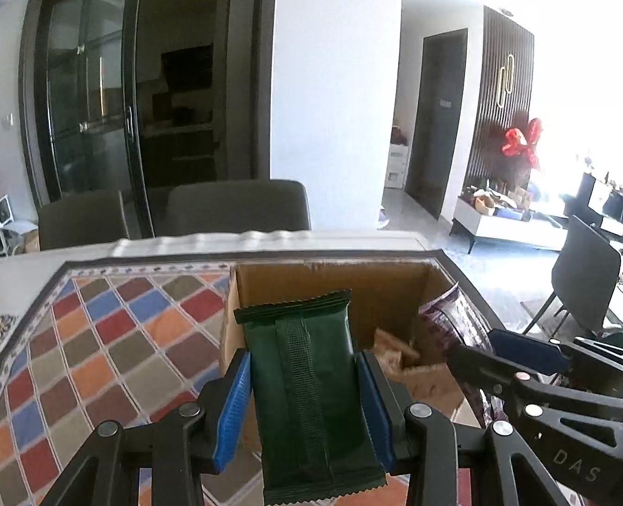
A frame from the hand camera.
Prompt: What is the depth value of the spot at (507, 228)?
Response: 208.4 cm

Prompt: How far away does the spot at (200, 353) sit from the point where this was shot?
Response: 36.3 cm

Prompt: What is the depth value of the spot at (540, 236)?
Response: 220.4 cm

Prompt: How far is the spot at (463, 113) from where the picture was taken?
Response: 214.7 cm

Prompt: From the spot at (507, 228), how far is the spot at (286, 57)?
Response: 217.4 cm

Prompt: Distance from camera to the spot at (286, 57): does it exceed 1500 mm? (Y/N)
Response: N

